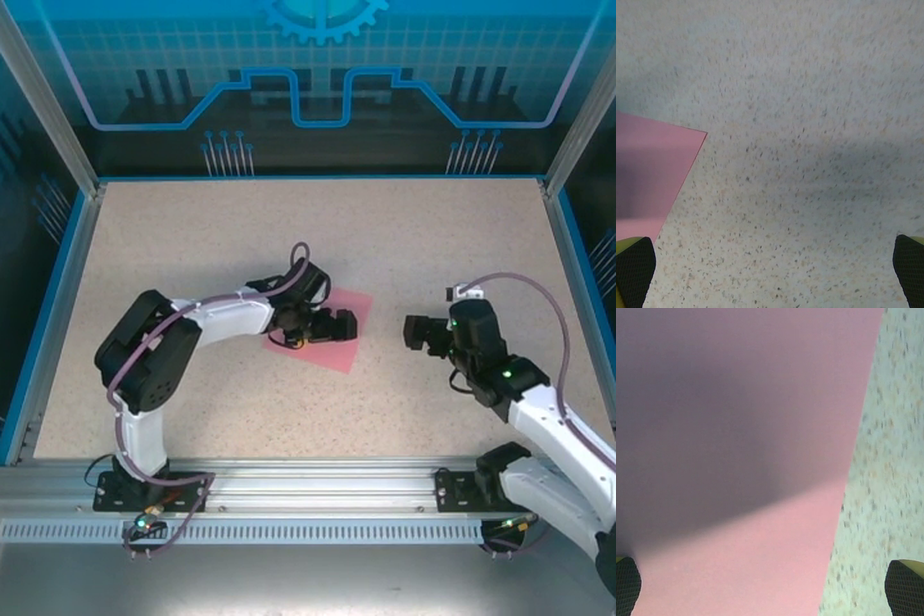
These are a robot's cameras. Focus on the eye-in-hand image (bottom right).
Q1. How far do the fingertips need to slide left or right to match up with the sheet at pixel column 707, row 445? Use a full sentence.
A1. Measured sideways from the fingers, the position of the sheet at pixel column 707, row 445 is 1.9 centimeters to the left.

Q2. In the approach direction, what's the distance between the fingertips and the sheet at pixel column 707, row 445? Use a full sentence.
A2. Only counting the approach direction, the sheet at pixel column 707, row 445 is forward of the fingertip plane by 2.3 centimeters.

